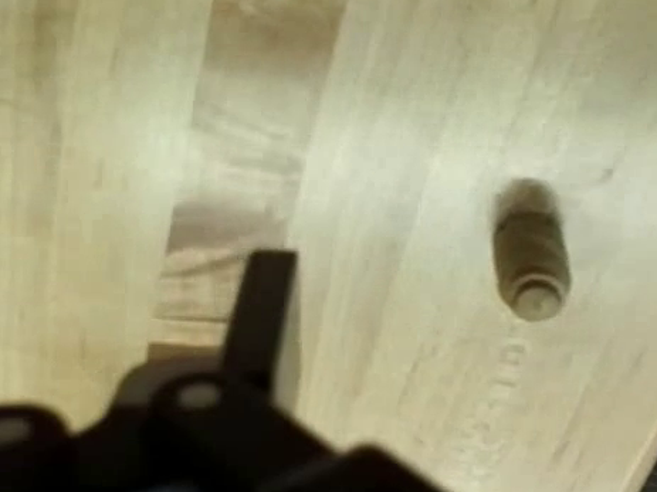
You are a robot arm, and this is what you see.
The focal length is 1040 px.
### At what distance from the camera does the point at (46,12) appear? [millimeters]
~215 millimeters

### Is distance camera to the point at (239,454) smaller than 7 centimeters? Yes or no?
no

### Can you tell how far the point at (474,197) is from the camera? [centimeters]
~22.7 centimeters

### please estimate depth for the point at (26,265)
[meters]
~0.250 meters

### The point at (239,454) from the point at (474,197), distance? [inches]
~5.2 inches

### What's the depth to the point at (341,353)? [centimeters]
~25.3 centimeters

